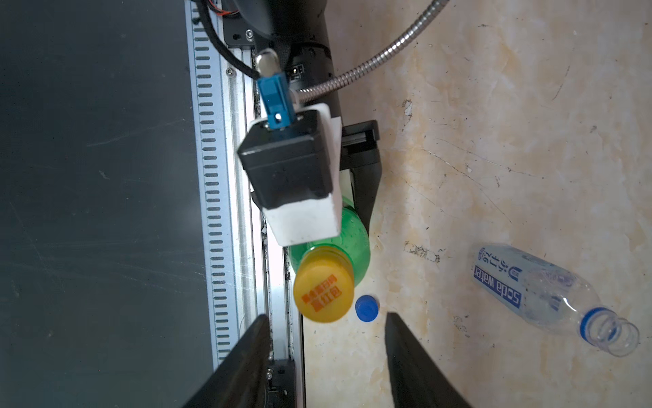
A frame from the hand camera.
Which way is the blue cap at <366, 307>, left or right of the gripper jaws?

Right

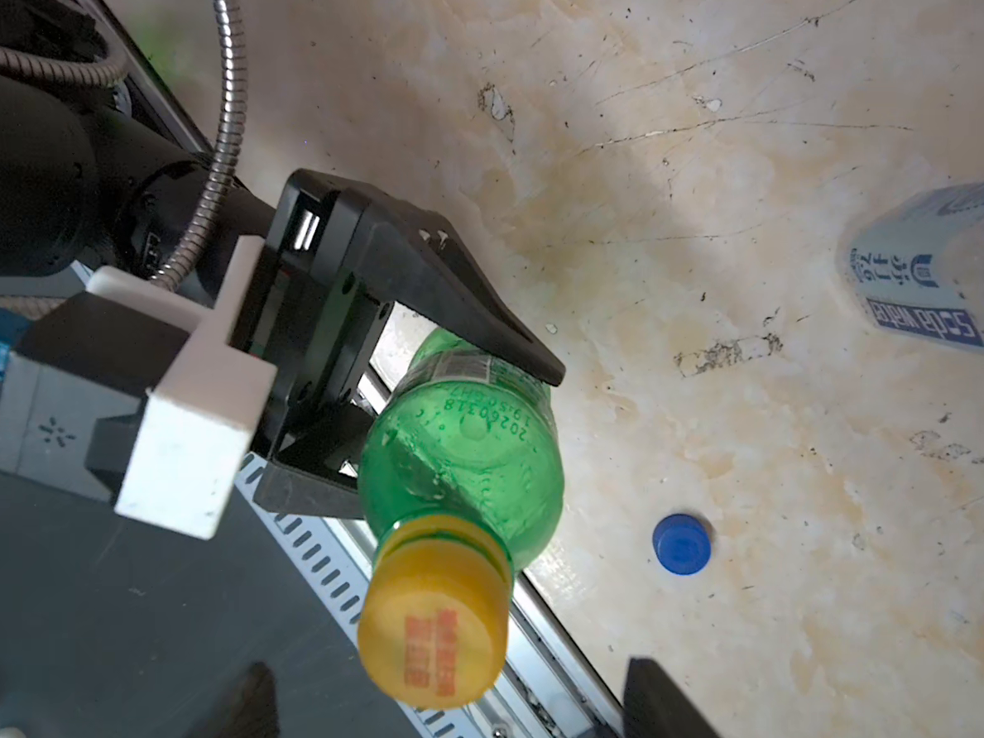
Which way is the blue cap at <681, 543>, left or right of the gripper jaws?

Right

